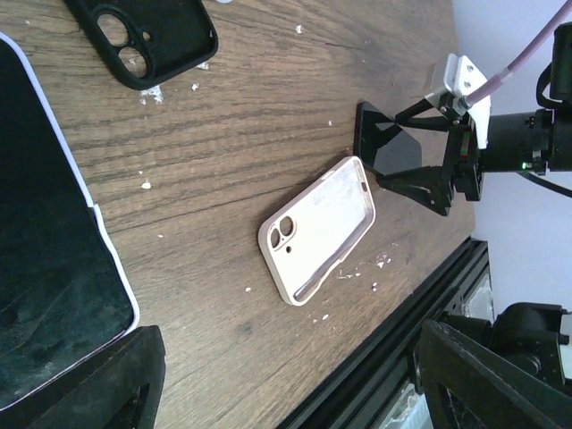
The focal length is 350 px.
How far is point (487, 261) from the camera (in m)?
0.721
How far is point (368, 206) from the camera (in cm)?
36.8
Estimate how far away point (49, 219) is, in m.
0.155
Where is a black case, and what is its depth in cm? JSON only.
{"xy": [183, 40], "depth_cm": 21.5}
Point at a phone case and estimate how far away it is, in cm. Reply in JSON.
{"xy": [313, 234], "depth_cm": 30.3}
